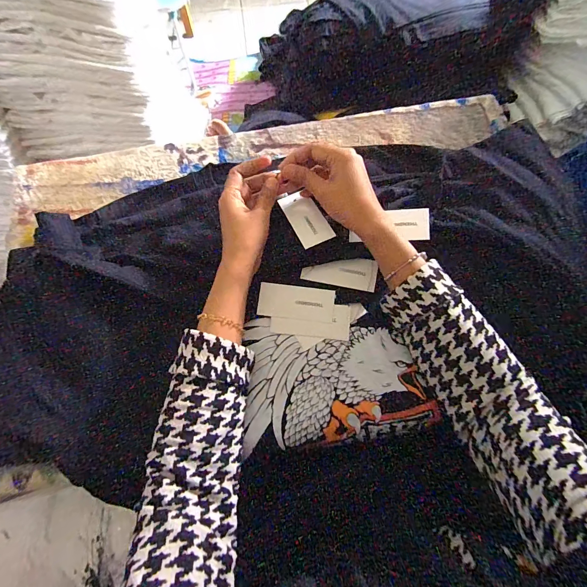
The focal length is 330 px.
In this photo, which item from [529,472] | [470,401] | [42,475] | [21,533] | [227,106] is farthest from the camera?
[227,106]

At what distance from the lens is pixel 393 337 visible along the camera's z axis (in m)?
0.386

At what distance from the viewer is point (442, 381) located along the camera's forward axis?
33.5 centimetres

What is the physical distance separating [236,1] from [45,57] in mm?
1415

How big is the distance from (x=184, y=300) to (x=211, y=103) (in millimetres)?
1031

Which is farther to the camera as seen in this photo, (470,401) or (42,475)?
(42,475)

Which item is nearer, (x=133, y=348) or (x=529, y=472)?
(x=529, y=472)

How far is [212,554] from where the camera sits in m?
0.263

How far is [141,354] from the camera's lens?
0.406 metres

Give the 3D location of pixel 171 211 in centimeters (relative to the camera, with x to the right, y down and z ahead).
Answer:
(-16.4, -11.0, 44.2)

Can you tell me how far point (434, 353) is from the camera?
0.334 meters

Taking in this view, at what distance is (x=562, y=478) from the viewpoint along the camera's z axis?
0.230 meters

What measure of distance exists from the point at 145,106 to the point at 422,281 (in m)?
0.641

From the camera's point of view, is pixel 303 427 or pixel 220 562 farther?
pixel 303 427

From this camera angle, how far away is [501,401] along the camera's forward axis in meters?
0.294

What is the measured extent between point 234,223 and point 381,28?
768 mm

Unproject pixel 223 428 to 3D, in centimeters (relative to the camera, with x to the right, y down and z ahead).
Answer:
(-6.7, 13.0, 31.7)

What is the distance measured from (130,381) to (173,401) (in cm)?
11.7

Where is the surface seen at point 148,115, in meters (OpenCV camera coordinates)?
(-0.291, -0.357, 0.662)

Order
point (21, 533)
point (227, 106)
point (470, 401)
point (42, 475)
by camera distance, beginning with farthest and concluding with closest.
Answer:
point (227, 106) > point (21, 533) > point (42, 475) > point (470, 401)

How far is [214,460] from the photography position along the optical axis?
0.309m

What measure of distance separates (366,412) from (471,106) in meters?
0.482

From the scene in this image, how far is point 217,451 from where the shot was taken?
0.312 meters
